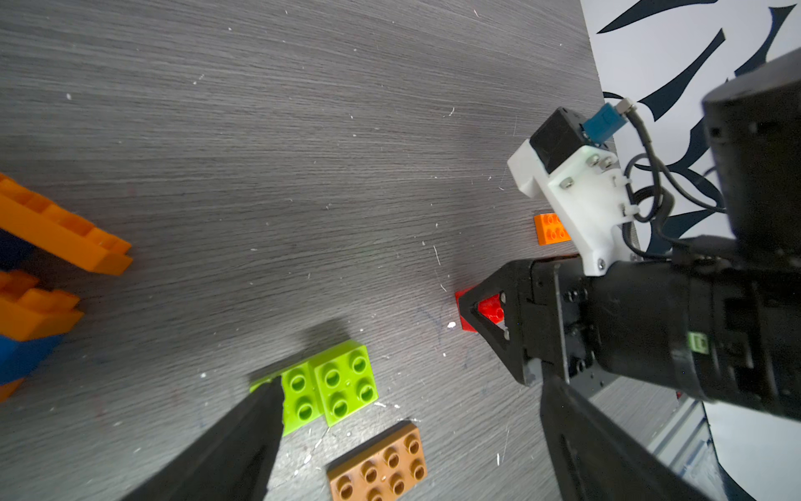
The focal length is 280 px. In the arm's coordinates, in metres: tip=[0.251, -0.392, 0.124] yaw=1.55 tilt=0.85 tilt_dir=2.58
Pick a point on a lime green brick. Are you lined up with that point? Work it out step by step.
Lime green brick: at (342, 385)
Where the gripper would land, going straight down: (337, 365)
Gap right in the image ≈ 0.003 m
Gap up in the image ≈ -0.011 m
Image right, in the arm's axes = (cos(yaw), sin(yaw)) = (cos(1.55), sin(1.55)) = (0.021, 1.000)
Image up, in the arm's axes = (-sin(yaw), cos(yaw)) = (-1.000, 0.021)
Move = gap right × image right + gap up × image up = 0.003 × (0.021, 1.000) + (-0.011) × (-1.000, 0.021) = (0.011, 0.003) m
Target = tip + move = (0.251, -0.392) + (0.011, 0.003) = (0.262, -0.389) m
Length of the move = √(0.011² + 0.003²) = 0.011 m
Lined up (within 0.02 m)? 0.011 < 0.02, so yes
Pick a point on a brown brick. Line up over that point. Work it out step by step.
Brown brick: at (381, 464)
Where the gripper would land, going straight down: (337, 365)
Gap right in the image ≈ 0.039 m
Gap up in the image ≈ -0.063 m
Image right, in the arm's axes = (cos(yaw), sin(yaw)) = (cos(1.55), sin(1.55)) = (0.021, 1.000)
Image up, in the arm's axes = (-sin(yaw), cos(yaw)) = (-1.000, 0.021)
Move = gap right × image right + gap up × image up = 0.039 × (0.021, 1.000) + (-0.063) × (-1.000, 0.021) = (0.064, 0.038) m
Target = tip + move = (0.251, -0.392) + (0.064, 0.038) = (0.315, -0.354) m
Length of the move = √(0.064² + 0.038²) = 0.074 m
Lined up before the move (within 0.02 m)? 0.074 ≥ 0.02, so no
